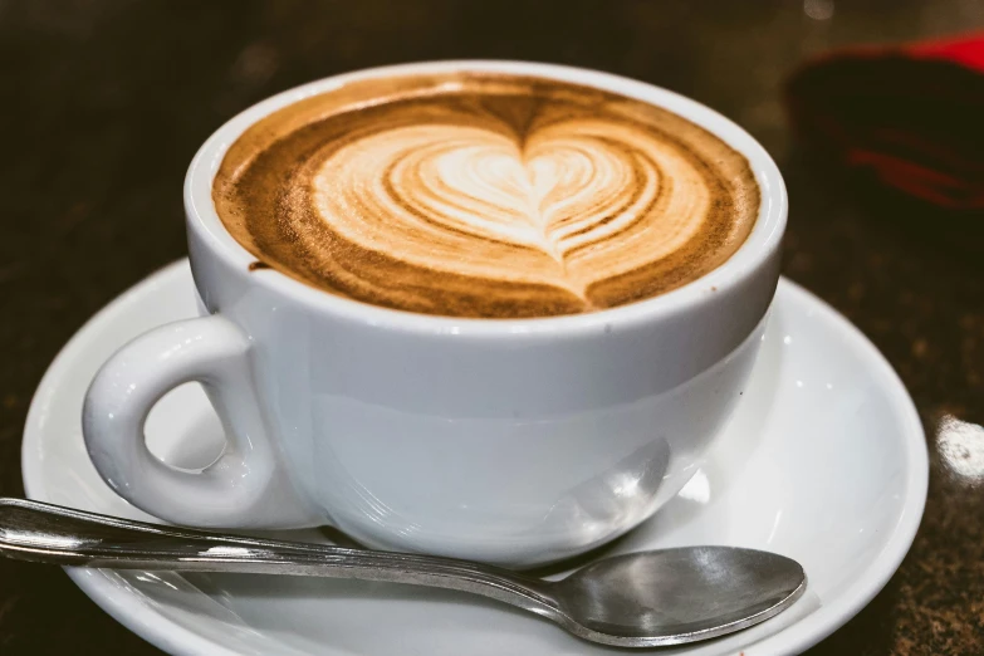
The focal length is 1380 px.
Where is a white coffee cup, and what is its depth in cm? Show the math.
Position in the image: (440, 388)
Edge pixels: (83, 419), (752, 363)
Span in the image = sqrt((752 - 83)^2 + (419 - 363)^2) = 671 px
Actual span ≈ 10.5 cm
Depth = focal length * actual span / span in the image = 1380 * 10.5 / 671 = 21.6 cm
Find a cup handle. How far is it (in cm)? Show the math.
Position in the image: (240, 417)
Edge pixels: (122, 349), (268, 525)
Span in the image = sqrt((268 - 122)^2 + (525 - 349)^2) = 229 px
Actual span ≈ 3.6 cm
Depth = focal length * actual span / span in the image = 1380 * 3.6 / 229 = 21.7 cm
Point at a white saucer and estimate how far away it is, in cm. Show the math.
Position in the image: (745, 494)
Edge pixels: (29, 494), (921, 488)
Span in the image = sqrt((921 - 29)^2 + (494 - 488)^2) = 892 px
Actual span ≈ 16.3 cm
Depth = focal length * actual span / span in the image = 1380 * 16.3 / 892 = 25.2 cm
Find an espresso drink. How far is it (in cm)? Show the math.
Position in the image: (484, 194)
Edge pixels: (213, 190), (755, 205)
Span in the image = sqrt((755 - 213)^2 + (205 - 190)^2) = 542 px
Actual span ≈ 9.7 cm
Depth = focal length * actual span / span in the image = 1380 * 9.7 / 542 = 24.7 cm
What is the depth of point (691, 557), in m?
0.242
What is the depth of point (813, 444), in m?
0.272
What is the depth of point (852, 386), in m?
0.276
